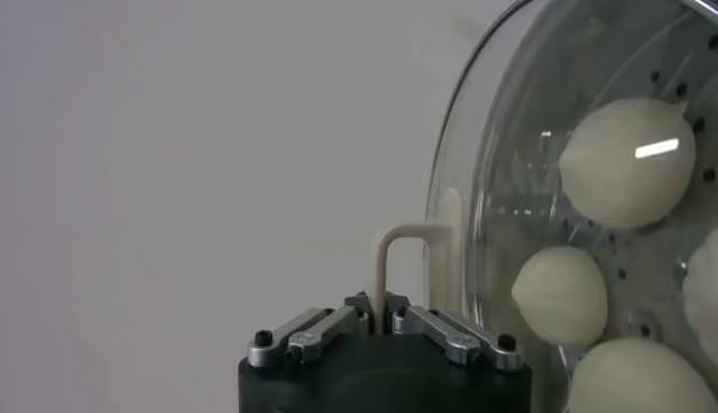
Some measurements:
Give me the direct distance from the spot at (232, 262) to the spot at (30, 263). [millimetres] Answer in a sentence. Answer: The segment joining the spot at (232, 262) and the spot at (30, 263) has a length of 256 millimetres.
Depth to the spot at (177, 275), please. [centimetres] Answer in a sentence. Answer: From the viewpoint of this photo, the spot at (177, 275) is 48.5 centimetres away.
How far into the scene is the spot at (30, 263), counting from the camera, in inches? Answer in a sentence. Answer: The estimated depth of the spot at (30, 263) from the camera is 18.6 inches.
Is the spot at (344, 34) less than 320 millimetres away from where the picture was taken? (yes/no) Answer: no
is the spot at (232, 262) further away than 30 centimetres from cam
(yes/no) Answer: yes
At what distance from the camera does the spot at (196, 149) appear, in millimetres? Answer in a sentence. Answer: From where the picture was taken, the spot at (196, 149) is about 503 millimetres away.
